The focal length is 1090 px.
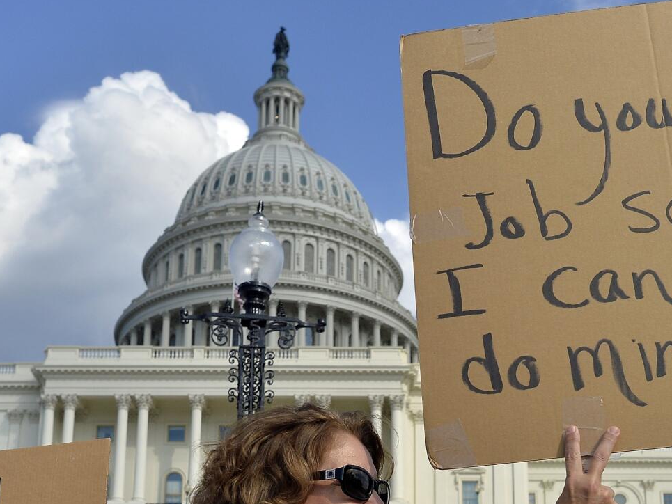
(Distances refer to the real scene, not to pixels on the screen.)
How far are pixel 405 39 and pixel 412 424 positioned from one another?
51631 millimetres

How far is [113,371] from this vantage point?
53909 mm

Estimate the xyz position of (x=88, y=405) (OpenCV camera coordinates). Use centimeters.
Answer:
(-1234, 767, 5491)

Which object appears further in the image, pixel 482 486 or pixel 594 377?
pixel 482 486

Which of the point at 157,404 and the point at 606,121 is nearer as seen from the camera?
the point at 606,121

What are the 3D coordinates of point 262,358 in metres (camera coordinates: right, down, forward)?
(-0.92, 1.34, 13.70)

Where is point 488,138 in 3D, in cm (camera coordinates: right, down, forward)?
(66, -49, 473)

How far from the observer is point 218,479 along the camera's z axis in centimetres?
383

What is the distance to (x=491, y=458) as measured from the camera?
4.29 meters

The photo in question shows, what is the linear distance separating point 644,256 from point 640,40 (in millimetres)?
994

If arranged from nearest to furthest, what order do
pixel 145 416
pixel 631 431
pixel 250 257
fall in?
1. pixel 631 431
2. pixel 250 257
3. pixel 145 416

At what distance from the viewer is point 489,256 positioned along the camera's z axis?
4530 mm

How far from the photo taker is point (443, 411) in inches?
171

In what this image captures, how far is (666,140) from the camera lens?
4549mm

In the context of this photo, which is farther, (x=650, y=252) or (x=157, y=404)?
(x=157, y=404)

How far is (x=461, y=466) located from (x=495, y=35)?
1.92m

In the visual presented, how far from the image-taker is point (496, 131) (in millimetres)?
4728

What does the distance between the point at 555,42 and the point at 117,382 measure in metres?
51.2

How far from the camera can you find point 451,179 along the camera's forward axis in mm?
4685

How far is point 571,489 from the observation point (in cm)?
372

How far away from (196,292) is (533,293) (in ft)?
248

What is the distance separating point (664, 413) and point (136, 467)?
5006 cm

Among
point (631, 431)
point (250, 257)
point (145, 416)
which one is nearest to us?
point (631, 431)
